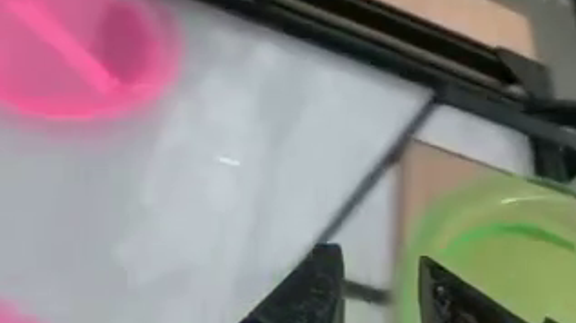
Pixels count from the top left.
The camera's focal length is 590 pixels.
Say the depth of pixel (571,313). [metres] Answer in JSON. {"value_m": 0.230}
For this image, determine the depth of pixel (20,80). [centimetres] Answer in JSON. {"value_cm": 37.9}
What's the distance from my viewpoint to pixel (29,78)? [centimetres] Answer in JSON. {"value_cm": 38.2}
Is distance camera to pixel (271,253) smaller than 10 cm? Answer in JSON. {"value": false}
